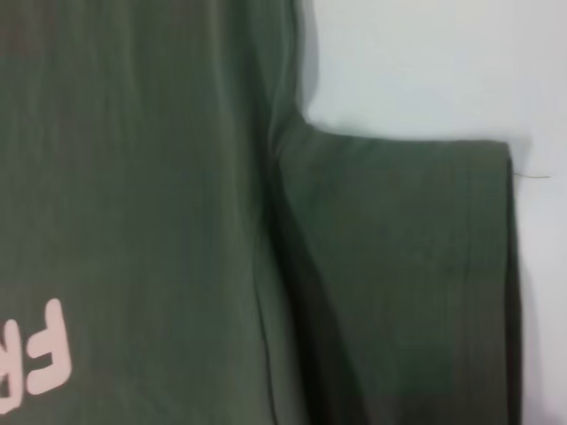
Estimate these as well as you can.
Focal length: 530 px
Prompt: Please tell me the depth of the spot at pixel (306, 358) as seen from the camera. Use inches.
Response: Approximately 8.8 inches.

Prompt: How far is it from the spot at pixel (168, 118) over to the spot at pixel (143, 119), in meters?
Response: Approximately 0.017 meters.

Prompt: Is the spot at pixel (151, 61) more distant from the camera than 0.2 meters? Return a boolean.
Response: True

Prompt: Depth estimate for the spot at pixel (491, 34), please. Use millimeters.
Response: Approximately 212 millimeters.

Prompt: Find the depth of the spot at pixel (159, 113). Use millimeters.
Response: Approximately 286 millimeters.

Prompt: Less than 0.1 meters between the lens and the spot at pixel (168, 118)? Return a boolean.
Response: False

